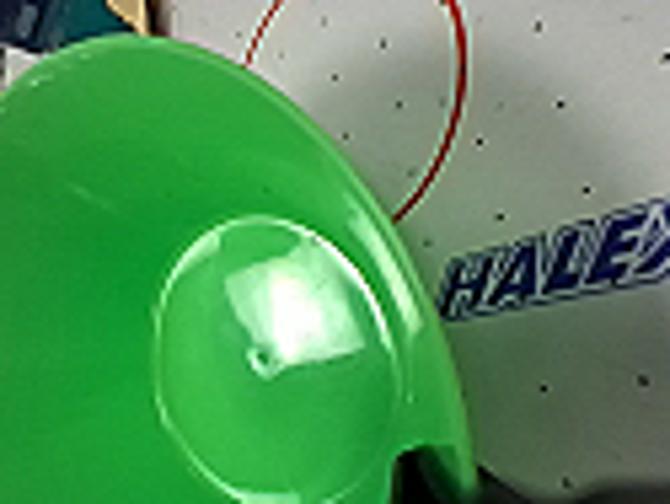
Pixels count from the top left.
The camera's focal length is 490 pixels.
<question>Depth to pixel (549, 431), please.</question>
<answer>I'd say 132 millimetres.</answer>
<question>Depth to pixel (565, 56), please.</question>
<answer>I'd say 130 millimetres.</answer>
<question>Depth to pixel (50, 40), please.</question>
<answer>I'd say 378 millimetres.</answer>
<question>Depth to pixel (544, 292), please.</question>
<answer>I'd say 133 millimetres.</answer>
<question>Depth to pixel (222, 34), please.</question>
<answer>I'd say 238 millimetres.</answer>
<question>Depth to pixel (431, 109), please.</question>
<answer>I'd say 158 millimetres.</answer>
